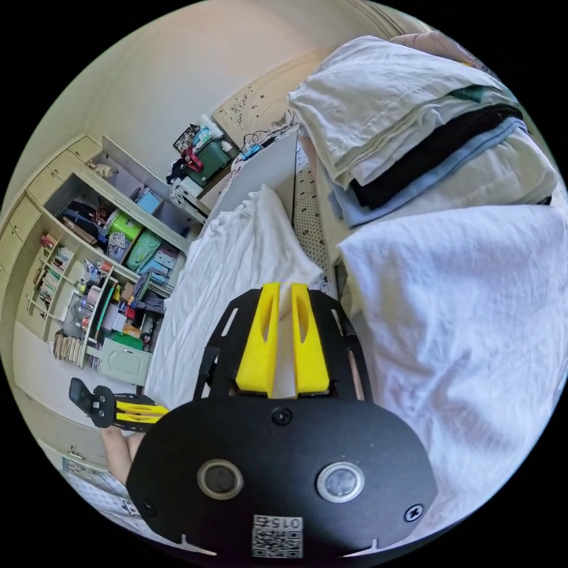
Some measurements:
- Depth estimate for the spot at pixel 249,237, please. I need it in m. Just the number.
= 0.423
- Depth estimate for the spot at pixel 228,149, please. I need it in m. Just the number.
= 1.638
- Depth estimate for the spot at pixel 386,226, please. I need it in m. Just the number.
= 0.095
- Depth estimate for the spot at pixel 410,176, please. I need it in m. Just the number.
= 0.120
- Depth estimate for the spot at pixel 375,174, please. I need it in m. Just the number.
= 0.141
